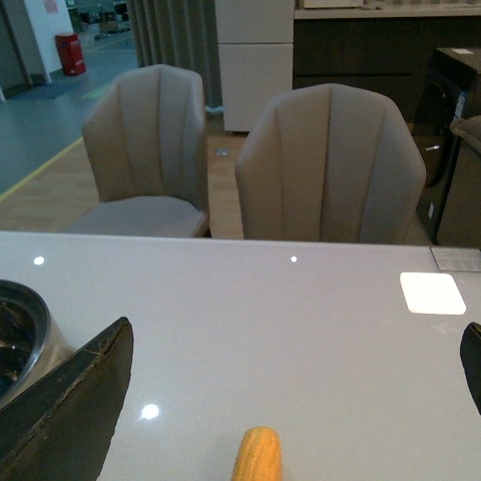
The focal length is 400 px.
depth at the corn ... 36 centimetres
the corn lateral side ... left
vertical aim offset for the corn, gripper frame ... 28 centimetres down
